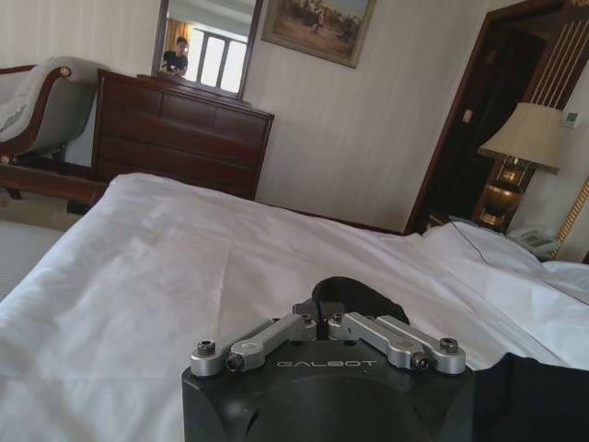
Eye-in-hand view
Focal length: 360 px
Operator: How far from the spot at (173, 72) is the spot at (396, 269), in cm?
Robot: approximately 247.2 centimeters
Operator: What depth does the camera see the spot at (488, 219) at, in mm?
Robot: approximately 2196 millimeters
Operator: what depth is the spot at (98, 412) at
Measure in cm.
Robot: approximately 38.3 centimeters
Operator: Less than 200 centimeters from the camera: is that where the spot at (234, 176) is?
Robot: nope
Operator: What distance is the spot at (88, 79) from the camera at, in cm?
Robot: approximately 222.8 centimeters
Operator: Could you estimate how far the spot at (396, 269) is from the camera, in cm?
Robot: approximately 105.8 centimeters
